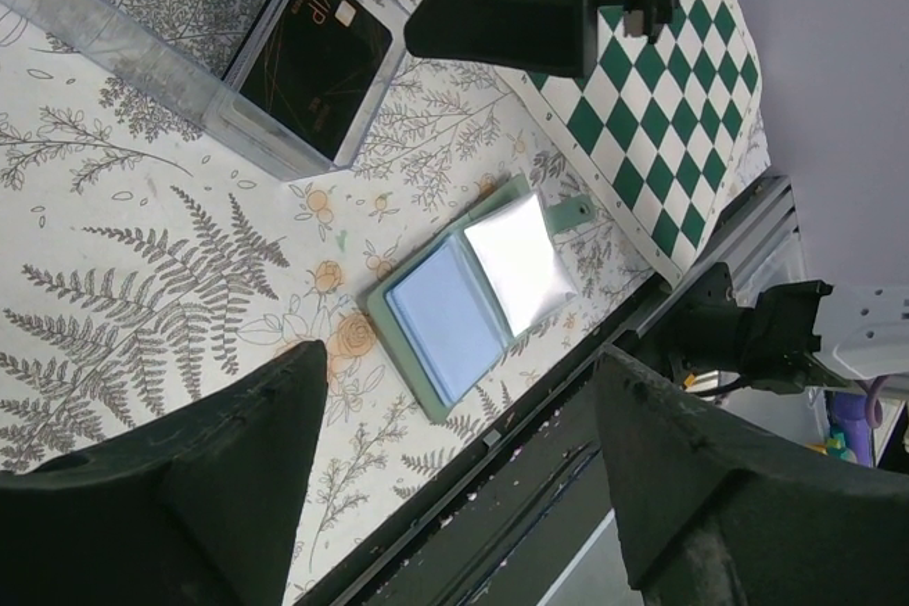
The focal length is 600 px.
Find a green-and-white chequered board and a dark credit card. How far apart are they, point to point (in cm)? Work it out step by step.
Green-and-white chequered board: at (646, 124), depth: about 55.1 cm
Dark credit card: at (316, 65), depth: about 28.7 cm
Gap across the image: about 24.4 cm
Depth gap = 55.1 - 28.7 = 26.4 cm
Straight-line distance = sqrt(gap across the image^2 + depth gap^2) = sqrt(24.4^2 + 26.4^2) = 35.9 cm
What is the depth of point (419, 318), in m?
0.374
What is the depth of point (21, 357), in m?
0.253
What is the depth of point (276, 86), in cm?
27.4
